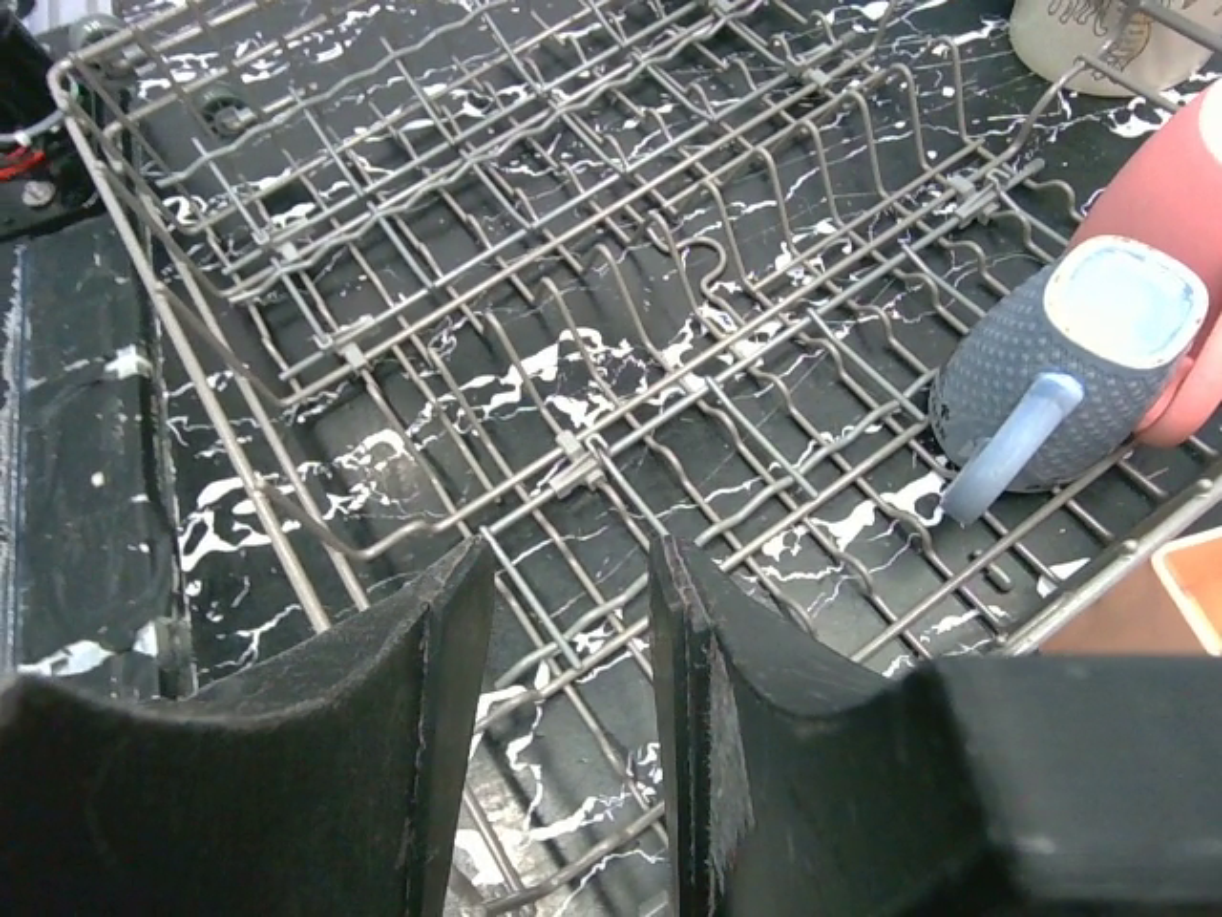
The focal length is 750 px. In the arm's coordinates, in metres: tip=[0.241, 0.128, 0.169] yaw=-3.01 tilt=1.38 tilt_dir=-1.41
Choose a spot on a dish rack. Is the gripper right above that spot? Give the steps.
Dish rack: pixel (506, 199)
Where the gripper would land: (633, 703)
Gap right in the image ≈ -0.062 m
Gap up in the image ≈ 0.265 m
Image right, in the arm's axes = (cos(yaw), sin(yaw)) = (cos(-3.01), sin(-3.01)) = (-0.991, -0.131)
Image up, in the arm's axes = (-sin(yaw), cos(yaw)) = (0.131, -0.991)
Move = gap right * image right + gap up * image up = -0.062 * (-0.991, -0.131) + 0.265 * (0.131, -0.991) = (0.096, -0.254) m
New position = tip + move = (0.241, 0.128) + (0.096, -0.254) = (0.337, -0.126) m
Length of the move = sqrt(0.096^2 + (-0.254)^2) = 0.272 m
Lined up (within 0.02 m)? 0.272 >= 0.02, so no
